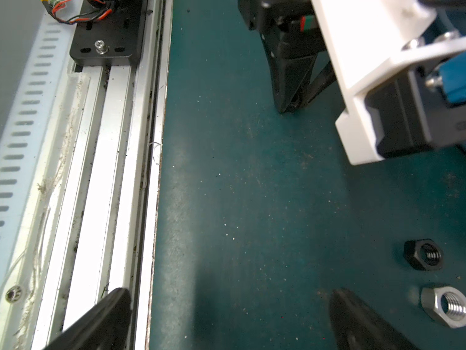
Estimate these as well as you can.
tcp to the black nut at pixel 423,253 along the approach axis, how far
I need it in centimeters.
7

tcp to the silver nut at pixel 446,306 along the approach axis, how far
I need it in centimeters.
4

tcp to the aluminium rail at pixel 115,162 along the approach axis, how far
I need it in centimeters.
12

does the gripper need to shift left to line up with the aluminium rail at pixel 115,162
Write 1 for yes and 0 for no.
1

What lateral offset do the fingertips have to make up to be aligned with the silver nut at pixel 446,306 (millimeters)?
167 right

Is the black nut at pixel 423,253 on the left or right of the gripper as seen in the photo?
right

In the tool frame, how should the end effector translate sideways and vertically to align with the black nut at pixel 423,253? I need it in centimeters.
16 right, 4 down

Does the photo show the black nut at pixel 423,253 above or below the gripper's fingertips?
above

